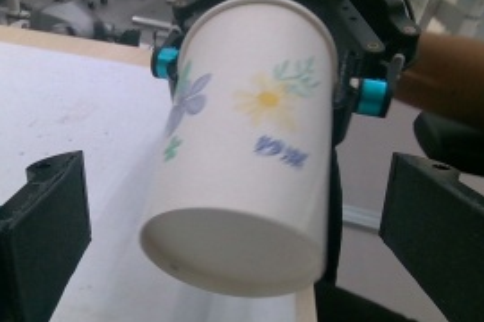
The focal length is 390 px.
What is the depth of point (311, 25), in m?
0.142
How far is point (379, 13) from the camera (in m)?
0.189
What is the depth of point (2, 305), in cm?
7.2
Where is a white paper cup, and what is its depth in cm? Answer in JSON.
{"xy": [233, 228], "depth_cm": 10.2}
